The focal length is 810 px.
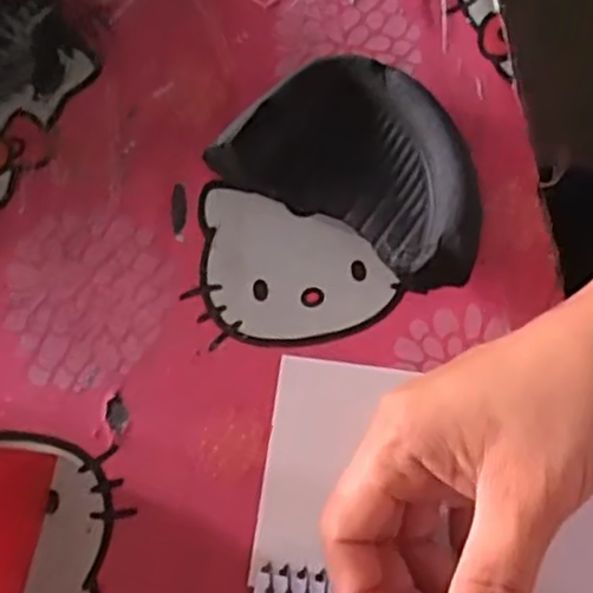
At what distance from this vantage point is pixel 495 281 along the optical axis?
310 millimetres

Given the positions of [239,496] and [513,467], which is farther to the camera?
[239,496]

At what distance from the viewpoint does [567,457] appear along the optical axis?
0.23m

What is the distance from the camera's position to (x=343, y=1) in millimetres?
337

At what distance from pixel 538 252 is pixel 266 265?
0.10 meters

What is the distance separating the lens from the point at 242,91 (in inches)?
12.99

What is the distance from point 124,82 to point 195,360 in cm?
12.1

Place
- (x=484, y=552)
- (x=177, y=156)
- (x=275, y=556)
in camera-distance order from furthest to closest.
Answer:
(x=177, y=156), (x=275, y=556), (x=484, y=552)

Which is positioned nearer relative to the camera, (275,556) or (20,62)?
(275,556)

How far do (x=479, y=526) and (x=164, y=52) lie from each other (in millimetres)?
224

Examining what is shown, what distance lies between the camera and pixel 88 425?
30.7 centimetres

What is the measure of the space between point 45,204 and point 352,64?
13.3 cm

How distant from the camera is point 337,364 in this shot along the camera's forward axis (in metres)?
0.31

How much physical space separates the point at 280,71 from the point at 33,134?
104 mm

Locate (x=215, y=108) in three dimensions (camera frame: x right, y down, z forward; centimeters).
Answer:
(-3.3, -7.7, 32.9)

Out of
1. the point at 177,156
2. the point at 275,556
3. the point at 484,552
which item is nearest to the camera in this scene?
the point at 484,552

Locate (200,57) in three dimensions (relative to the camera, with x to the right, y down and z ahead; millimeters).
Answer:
(-40, -100, 334)

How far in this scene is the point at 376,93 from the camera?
0.31 meters

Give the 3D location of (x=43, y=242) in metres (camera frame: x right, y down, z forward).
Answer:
(-0.099, -0.022, 0.322)

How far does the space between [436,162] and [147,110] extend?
0.399 feet

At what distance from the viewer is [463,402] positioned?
9.35 inches

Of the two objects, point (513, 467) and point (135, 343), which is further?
point (135, 343)

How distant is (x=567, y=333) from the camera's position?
0.781ft
